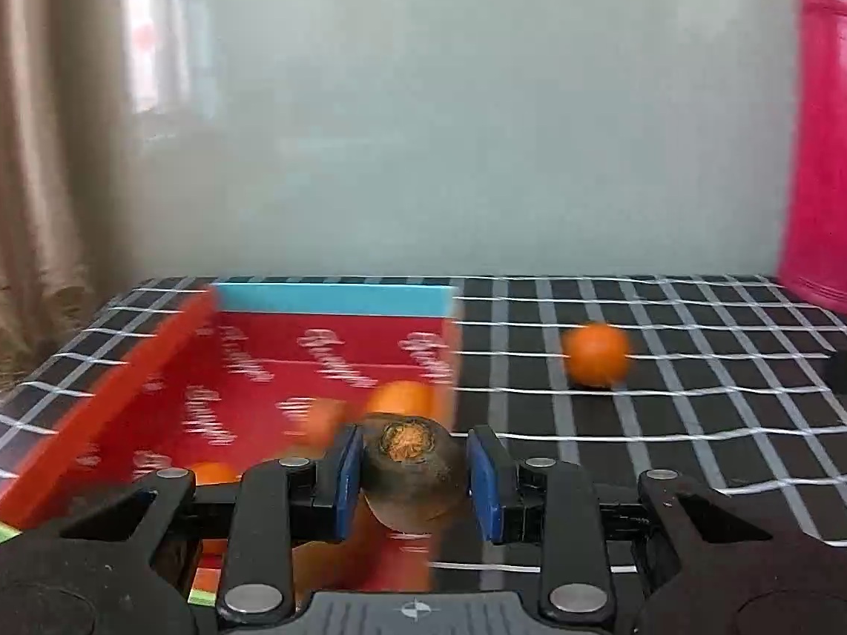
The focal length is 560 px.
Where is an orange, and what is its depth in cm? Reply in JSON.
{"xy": [595, 350], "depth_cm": 32.8}
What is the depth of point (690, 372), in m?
0.35
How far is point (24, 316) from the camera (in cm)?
51.4
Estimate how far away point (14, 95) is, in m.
0.45
